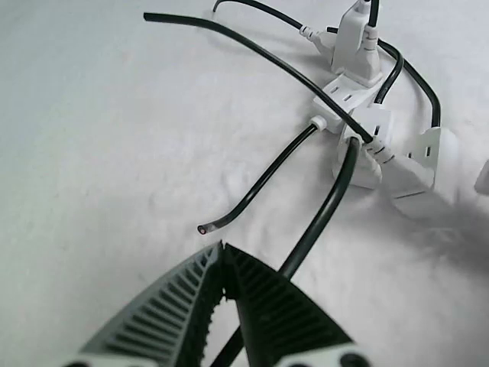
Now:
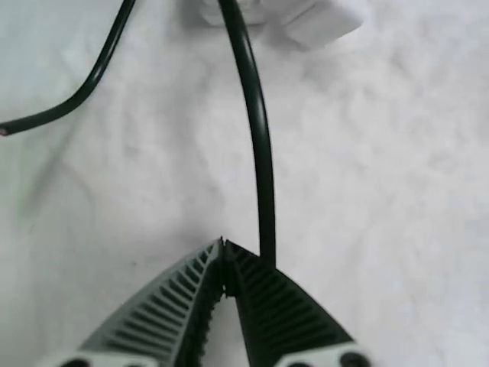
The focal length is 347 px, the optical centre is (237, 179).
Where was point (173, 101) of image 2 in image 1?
[299, 229]
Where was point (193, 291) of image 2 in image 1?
on the gripper
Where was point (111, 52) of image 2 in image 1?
[261, 185]
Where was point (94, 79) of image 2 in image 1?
[246, 200]
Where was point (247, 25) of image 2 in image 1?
[364, 191]
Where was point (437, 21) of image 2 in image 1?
out of view
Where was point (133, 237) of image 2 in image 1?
hidden
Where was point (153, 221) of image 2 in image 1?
hidden
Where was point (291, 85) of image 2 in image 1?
[393, 240]
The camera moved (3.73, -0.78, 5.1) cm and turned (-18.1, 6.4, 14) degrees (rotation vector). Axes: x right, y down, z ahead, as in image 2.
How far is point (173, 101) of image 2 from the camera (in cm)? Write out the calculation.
Same point in image 1: (299, 229)
Lens distortion: small
Without the rotation = (299, 229) rotated by (18.1, -6.4, -14) degrees = (257, 108)
Parallax in x = 257 - 173 = 84 px
Pixels from centre = 257 - 237 = 20 px
Depth = (focal length · move right - pixels from centre · move ahead) / parallax = (347 · 3.73 - 20 · 5.1) / 84 = (1294.31 - 102) / 84 = 1192.31 / 84 = 14.2 cm
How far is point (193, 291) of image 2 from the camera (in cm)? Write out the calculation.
Same point in image 1: it moves with the camera, so can't triangulate
Depth ≈ 9.9 cm
